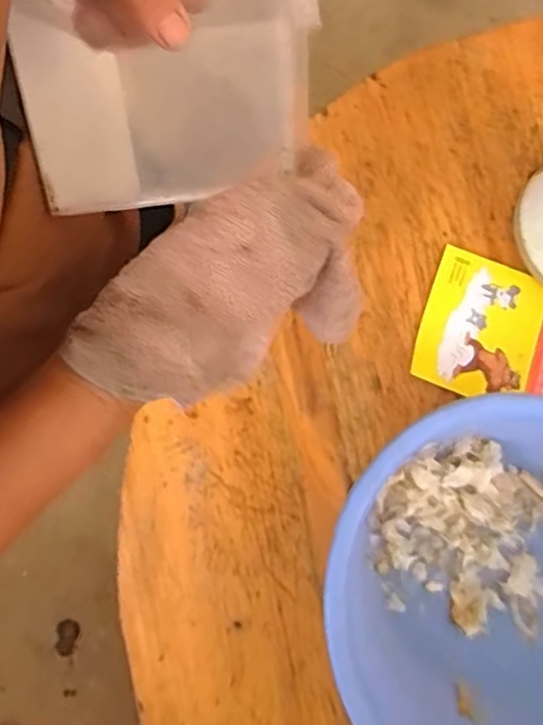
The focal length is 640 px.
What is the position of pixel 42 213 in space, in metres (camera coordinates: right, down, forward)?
(-0.117, -0.076, 0.314)

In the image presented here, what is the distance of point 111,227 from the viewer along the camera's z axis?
1.330 ft

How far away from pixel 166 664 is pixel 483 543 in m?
0.320

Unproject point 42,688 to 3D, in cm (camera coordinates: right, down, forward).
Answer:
(-38.7, 52.7, 121.4)

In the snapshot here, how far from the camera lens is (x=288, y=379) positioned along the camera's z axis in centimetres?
68.2

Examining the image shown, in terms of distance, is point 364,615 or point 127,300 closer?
point 127,300

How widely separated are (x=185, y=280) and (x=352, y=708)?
432mm

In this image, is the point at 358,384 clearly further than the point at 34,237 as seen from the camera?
Yes

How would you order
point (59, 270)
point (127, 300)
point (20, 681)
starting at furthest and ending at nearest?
point (20, 681), point (59, 270), point (127, 300)

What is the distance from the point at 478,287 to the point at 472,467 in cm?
18.1

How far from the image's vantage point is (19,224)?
30.7 cm

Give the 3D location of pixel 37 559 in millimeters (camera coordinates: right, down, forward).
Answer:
(-425, 338, 1252)

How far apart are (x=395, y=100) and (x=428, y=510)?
43.5 centimetres

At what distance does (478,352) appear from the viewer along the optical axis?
691 millimetres

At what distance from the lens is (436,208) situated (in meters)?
0.688

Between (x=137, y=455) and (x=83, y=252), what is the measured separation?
0.339 meters

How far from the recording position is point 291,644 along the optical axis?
0.678 m

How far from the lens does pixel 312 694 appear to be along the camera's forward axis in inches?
26.61

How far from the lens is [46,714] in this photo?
1.204 meters

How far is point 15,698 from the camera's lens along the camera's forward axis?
121.2 cm

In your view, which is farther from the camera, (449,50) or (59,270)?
(449,50)

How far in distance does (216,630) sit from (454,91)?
0.614 meters

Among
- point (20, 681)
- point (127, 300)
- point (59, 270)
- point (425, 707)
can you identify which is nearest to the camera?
point (127, 300)
